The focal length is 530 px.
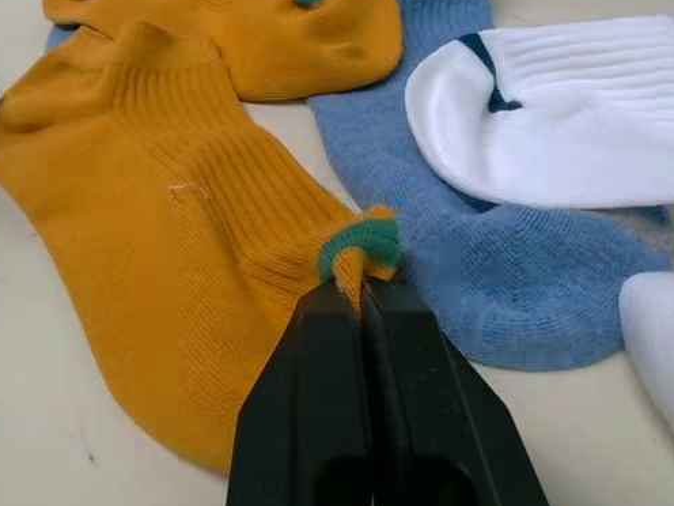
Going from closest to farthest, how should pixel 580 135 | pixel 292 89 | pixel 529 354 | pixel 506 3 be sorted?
pixel 529 354 < pixel 580 135 < pixel 292 89 < pixel 506 3

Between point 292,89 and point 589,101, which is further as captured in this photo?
point 292,89

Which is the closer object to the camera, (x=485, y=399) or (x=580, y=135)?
(x=485, y=399)

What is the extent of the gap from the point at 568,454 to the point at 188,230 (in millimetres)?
98

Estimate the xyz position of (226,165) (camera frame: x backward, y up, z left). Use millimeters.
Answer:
(-153, 25, 32)

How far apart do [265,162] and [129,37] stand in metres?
0.09

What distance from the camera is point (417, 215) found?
0.442 ft

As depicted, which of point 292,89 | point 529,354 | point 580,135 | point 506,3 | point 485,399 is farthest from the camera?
point 506,3

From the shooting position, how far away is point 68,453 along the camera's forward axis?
108mm

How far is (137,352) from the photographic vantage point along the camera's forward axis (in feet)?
0.39

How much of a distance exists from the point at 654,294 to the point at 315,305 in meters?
0.08

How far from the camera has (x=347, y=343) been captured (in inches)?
2.83

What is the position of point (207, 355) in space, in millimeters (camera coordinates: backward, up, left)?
(-113, -22, 28)

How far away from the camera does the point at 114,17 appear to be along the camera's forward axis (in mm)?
209

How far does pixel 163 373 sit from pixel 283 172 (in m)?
0.07

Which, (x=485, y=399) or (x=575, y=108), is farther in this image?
(x=575, y=108)

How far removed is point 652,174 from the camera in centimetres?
13.4

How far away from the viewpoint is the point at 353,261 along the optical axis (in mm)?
100

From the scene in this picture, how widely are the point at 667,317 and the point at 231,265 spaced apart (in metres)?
0.09

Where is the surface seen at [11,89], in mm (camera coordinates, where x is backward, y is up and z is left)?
(-194, 63, 124)

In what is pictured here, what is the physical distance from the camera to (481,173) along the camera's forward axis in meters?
0.14

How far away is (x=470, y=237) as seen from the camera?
127 mm
